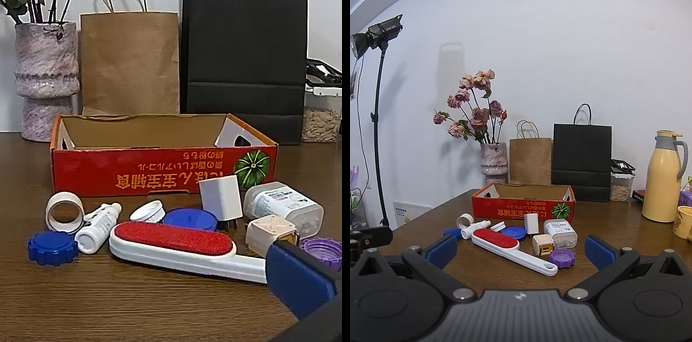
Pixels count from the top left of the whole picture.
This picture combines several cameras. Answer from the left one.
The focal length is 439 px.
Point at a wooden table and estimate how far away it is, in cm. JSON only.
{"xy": [118, 308], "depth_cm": 36.8}
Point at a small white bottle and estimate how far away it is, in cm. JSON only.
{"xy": [97, 226], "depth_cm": 46.4}
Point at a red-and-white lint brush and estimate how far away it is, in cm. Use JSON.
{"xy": [182, 247], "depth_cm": 41.9}
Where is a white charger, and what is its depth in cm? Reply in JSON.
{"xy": [220, 198], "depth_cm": 50.5}
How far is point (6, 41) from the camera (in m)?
0.94
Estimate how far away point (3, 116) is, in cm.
98.8
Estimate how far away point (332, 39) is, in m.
0.96
